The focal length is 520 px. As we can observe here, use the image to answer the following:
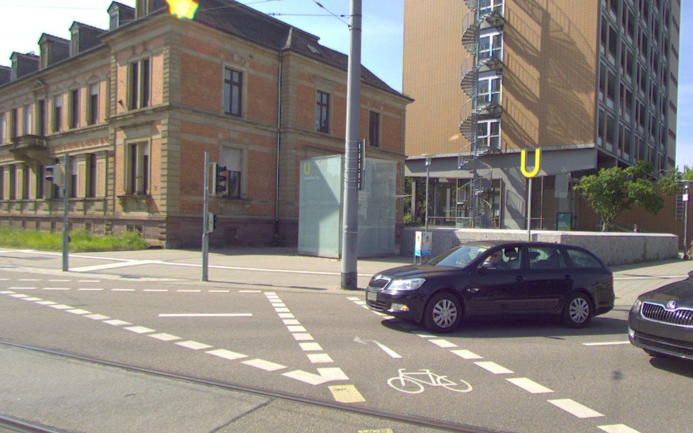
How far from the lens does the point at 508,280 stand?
817 cm

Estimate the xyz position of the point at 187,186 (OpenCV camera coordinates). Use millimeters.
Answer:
(-7782, -1412, 26183)

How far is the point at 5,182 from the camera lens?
4196 cm

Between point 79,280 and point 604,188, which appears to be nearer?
point 79,280

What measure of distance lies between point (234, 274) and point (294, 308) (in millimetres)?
6339

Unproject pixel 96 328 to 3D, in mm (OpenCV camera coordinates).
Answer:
(-3499, 1509, 7473)

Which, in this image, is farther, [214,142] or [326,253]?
[214,142]

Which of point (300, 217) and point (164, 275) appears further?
point (300, 217)

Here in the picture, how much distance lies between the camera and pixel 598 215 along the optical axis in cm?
3725

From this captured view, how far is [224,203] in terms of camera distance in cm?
2768

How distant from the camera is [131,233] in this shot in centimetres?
2581

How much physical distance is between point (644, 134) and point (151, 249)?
5073cm

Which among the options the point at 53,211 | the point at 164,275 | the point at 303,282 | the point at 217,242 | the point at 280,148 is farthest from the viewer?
the point at 53,211

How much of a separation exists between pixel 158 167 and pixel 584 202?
3351cm

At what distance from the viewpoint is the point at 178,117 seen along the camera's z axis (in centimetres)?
2575

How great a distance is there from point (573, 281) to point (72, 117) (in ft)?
114

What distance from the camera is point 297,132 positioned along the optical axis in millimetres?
30608

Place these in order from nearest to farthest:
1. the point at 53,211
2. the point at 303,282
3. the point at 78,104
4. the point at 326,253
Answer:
the point at 303,282, the point at 326,253, the point at 78,104, the point at 53,211

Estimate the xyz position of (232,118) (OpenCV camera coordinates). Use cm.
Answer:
(-600, -497, 2813)

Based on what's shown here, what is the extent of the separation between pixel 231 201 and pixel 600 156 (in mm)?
31195

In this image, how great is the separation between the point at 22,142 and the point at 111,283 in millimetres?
28447

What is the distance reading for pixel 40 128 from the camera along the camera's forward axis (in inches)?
1505

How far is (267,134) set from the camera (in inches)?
1181
